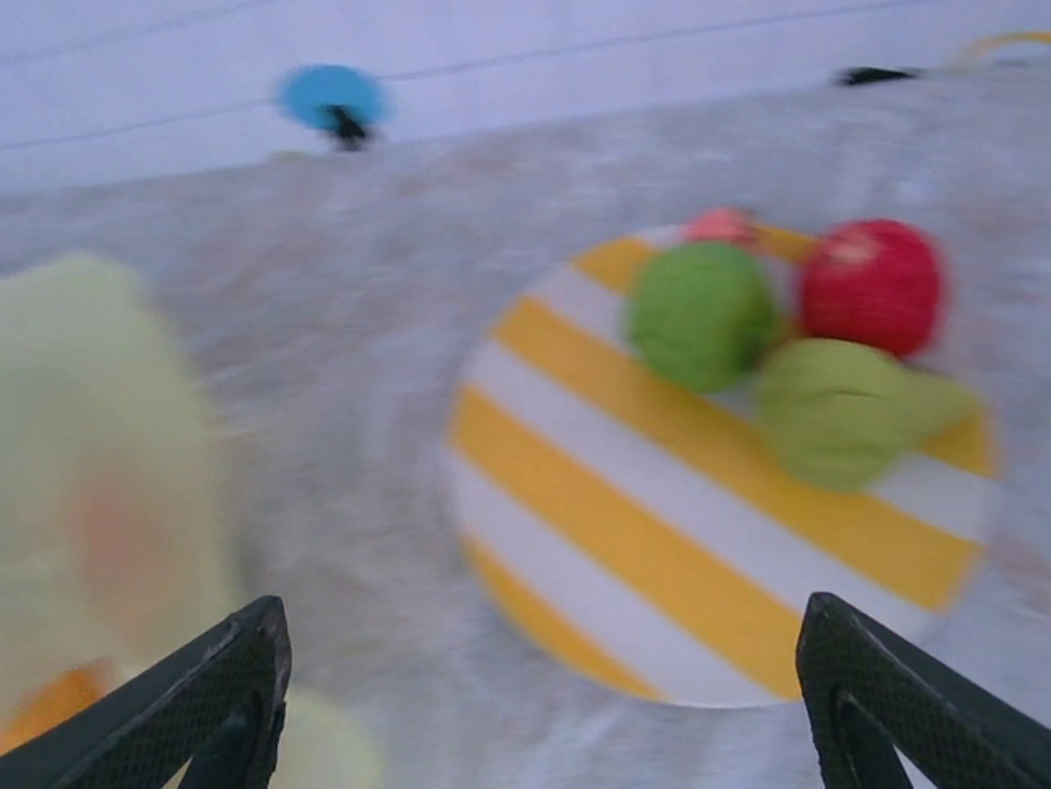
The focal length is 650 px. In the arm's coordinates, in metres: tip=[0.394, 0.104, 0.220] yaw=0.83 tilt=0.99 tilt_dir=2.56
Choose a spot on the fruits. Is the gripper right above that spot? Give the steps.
Fruits: at (772, 387)
Spot straight below the gripper: (664, 713)
Offset right in the image ≈ 0.062 m
Offset up in the image ≈ 0.123 m
Image right, in the arm's axes = (cos(yaw), sin(yaw)) = (cos(0.83), sin(0.83)) = (0.675, 0.738)
Image up, in the arm's axes = (-sin(yaw), cos(yaw)) = (-0.738, 0.675)
Move = offset right × image right + offset up × image up = 0.062 × (0.675, 0.738) + 0.123 × (-0.738, 0.675) = (-0.049, 0.129) m
Target = tip + move = (0.394, 0.104) + (-0.049, 0.129) = (0.345, 0.233) m
Length of the move = √((-0.049)² + 0.129²) = 0.138 m
Lined up (within 0.02 m)? 0.138 ≥ 0.02, so no
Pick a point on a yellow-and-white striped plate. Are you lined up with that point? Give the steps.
Yellow-and-white striped plate: at (657, 544)
Spot straight below the gripper: (664, 713)
Offset right in the image ≈ 0.005 m
Offset up in the image ≈ 0.071 m
Image right, in the arm's axes = (cos(yaw), sin(yaw)) = (cos(0.83), sin(0.83)) = (0.675, 0.738)
Image up, in the arm's axes = (-sin(yaw), cos(yaw)) = (-0.738, 0.675)
Move = offset right × image right + offset up × image up = 0.005 × (0.675, 0.738) + 0.071 × (-0.738, 0.675) = (-0.049, 0.052) m
Target = tip + move = (0.394, 0.104) + (-0.049, 0.052) = (0.345, 0.156) m
Length of the move = √((-0.049)² + 0.052²) = 0.071 m
Lined up (within 0.02 m)? 0.071 ≥ 0.02, so no
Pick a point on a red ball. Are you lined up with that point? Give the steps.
Red ball: at (871, 288)
Spot straight below the gripper: (664, 713)
Offset right in the image ≈ 0.107 m
Offset up in the image ≈ 0.153 m
Image right, in the arm's axes = (cos(yaw), sin(yaw)) = (cos(0.83), sin(0.83)) = (0.675, 0.738)
Image up, in the arm's axes = (-sin(yaw), cos(yaw)) = (-0.738, 0.675)
Move = offset right × image right + offset up × image up = 0.107 × (0.675, 0.738) + 0.153 × (-0.738, 0.675) = (-0.041, 0.182) m
Target = tip + move = (0.394, 0.104) + (-0.041, 0.182) = (0.353, 0.286) m
Length of the move = √((-0.041)² + 0.182²) = 0.187 m
Lined up (within 0.02 m)? 0.187 ≥ 0.02, so no
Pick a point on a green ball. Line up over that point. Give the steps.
Green ball: at (705, 314)
Spot straight below the gripper: (664, 713)
Offset right in the image ≈ 0.038 m
Offset up in the image ≈ 0.150 m
Image right, in the arm's axes = (cos(yaw), sin(yaw)) = (cos(0.83), sin(0.83)) = (0.675, 0.738)
Image up, in the arm's axes = (-sin(yaw), cos(yaw)) = (-0.738, 0.675)
Move = offset right × image right + offset up × image up = 0.038 × (0.675, 0.738) + 0.150 × (-0.738, 0.675) = (-0.085, 0.129) m
Target = tip + move = (0.394, 0.104) + (-0.085, 0.129) = (0.309, 0.233) m
Length of the move = √((-0.085)² + 0.129²) = 0.154 m
Lined up to begin with (within 0.02 m)? 0.154 ≥ 0.02, so no
